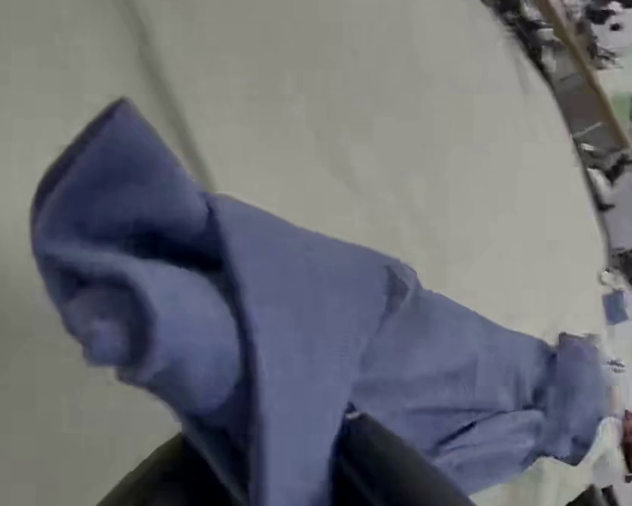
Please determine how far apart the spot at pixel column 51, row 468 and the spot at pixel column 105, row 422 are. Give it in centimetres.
3.2
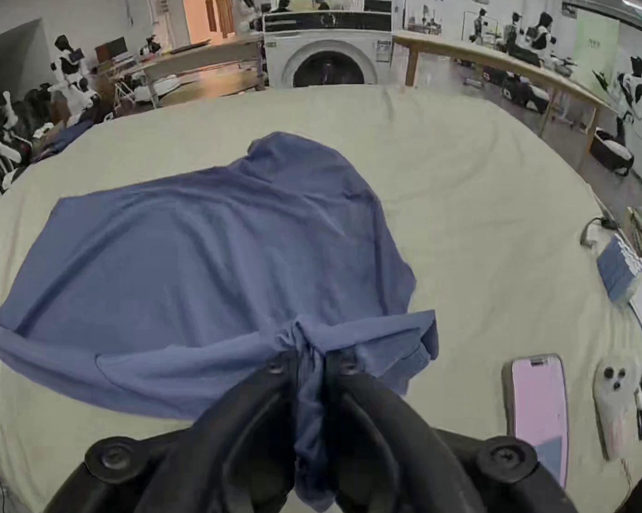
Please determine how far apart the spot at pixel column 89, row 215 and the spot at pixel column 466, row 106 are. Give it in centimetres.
100.7
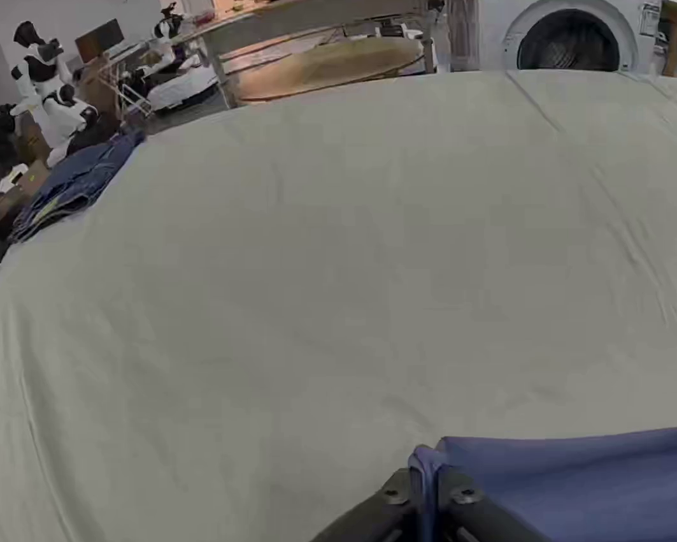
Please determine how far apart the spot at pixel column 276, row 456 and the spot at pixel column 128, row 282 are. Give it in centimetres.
25.1
